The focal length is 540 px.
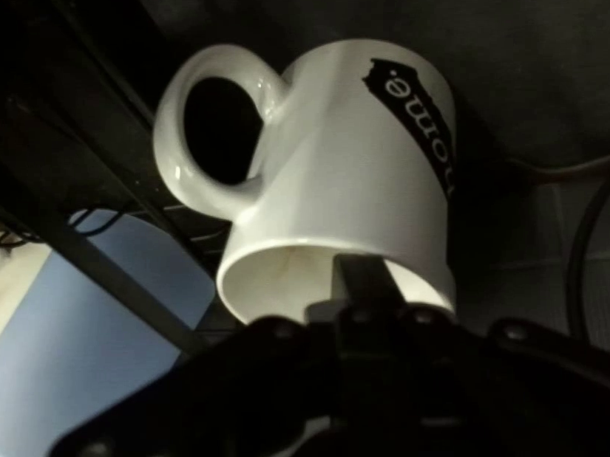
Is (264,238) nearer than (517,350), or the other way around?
(517,350)

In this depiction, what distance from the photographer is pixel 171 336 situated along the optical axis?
0.20 m

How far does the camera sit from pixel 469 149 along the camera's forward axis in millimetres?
268

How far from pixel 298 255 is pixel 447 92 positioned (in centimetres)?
9.3

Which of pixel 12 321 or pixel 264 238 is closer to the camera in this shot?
pixel 264 238

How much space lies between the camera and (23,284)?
280 millimetres

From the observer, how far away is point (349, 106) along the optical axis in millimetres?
200

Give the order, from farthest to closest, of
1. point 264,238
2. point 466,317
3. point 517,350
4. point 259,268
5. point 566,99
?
point 466,317, point 566,99, point 259,268, point 264,238, point 517,350

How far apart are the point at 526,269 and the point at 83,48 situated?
212 mm

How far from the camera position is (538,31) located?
0.21 meters

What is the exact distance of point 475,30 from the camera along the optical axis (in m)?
0.22

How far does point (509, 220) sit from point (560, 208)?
2.2 centimetres

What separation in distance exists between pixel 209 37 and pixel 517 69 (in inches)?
5.18

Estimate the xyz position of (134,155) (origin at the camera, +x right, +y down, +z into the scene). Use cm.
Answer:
(-7.8, -3.4, 24.4)

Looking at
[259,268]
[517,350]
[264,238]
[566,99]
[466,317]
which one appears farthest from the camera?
[466,317]

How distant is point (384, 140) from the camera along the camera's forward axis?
0.626 ft

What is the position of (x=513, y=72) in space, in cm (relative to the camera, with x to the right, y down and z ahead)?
(8.5, -6.4, 23.1)

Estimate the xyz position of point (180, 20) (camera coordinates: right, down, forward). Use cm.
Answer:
(-5.5, -9.2, 23.6)

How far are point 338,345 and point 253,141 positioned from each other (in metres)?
0.18

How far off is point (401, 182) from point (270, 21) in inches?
3.86

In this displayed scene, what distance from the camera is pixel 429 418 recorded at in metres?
0.10

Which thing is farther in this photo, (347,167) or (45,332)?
(45,332)

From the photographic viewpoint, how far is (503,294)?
25.7 centimetres
